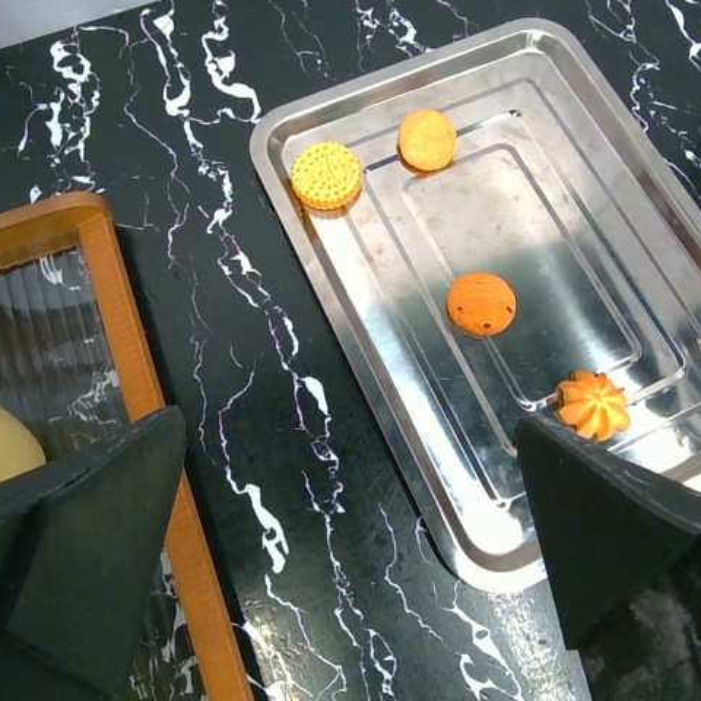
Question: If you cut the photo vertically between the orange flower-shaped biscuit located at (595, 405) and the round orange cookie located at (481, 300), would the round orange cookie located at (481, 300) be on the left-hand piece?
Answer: yes

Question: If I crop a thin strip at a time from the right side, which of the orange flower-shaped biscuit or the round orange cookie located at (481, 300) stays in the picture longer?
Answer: the round orange cookie

